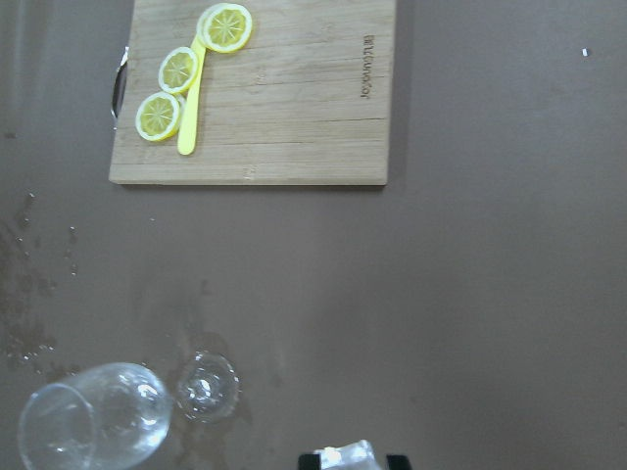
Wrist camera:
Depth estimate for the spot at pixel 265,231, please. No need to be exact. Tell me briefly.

Depth: 19 inches.

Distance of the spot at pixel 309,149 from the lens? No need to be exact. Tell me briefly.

Roughly 18 inches.

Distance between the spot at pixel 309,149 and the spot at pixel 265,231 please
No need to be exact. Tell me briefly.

Around 4 inches, point to point.

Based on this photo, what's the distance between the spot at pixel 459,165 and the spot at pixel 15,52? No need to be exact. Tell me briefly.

Somewhere around 25 inches.

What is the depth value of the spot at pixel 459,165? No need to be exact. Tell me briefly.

17 inches.

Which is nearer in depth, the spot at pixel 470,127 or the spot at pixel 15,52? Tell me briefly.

I'd say the spot at pixel 470,127.

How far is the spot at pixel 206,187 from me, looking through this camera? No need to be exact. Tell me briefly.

Roughly 20 inches from the viewpoint.

